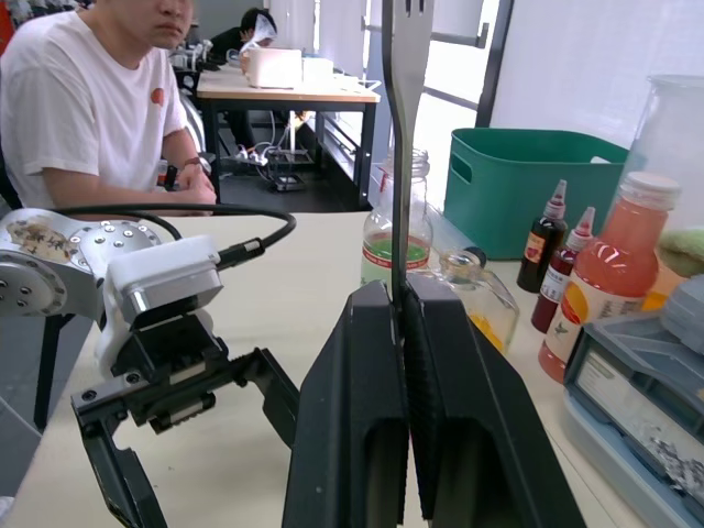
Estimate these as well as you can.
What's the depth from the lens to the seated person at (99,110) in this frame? about 0.867 m
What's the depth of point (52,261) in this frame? about 0.258 m
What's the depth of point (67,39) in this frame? about 0.810 m
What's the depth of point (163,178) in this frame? about 1.164 m
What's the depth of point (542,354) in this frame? about 0.424 m
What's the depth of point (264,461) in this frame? about 0.307 m
